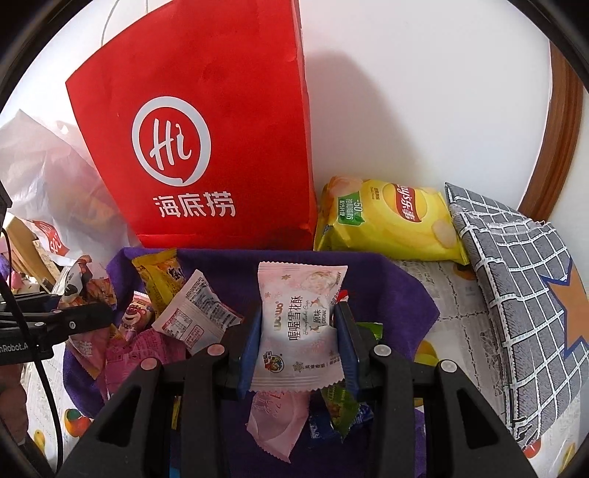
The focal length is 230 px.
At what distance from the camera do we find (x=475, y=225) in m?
0.20

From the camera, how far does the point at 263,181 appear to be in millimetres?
169

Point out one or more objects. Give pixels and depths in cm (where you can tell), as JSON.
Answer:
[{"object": "white-pink nougat pack", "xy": [300, 315], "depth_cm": 10.3}, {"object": "yellow packet", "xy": [157, 275], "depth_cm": 17.3}, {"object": "white sachet", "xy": [194, 312], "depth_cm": 16.8}, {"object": "grey checked pouch", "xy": [522, 279]}]

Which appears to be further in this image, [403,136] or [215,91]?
[403,136]

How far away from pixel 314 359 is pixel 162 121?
7.53 inches

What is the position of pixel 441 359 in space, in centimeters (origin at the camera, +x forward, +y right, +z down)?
(15.9, 12.9, 10.0)

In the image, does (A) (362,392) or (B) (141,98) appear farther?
(B) (141,98)

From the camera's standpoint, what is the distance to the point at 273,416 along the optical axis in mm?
120

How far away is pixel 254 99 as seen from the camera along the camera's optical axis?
121 millimetres

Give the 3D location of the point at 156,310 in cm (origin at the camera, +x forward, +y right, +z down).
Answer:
(17.5, -13.3, 5.6)

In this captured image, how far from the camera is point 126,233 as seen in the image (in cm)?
25.3

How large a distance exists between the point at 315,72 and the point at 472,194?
288mm

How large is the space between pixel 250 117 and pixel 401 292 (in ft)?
0.60

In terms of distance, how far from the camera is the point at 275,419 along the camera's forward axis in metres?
0.12

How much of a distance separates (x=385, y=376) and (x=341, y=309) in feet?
0.14

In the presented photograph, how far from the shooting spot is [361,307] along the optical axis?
7.52 inches

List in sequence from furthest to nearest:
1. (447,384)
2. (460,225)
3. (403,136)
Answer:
(403,136) → (460,225) → (447,384)

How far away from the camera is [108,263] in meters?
0.25
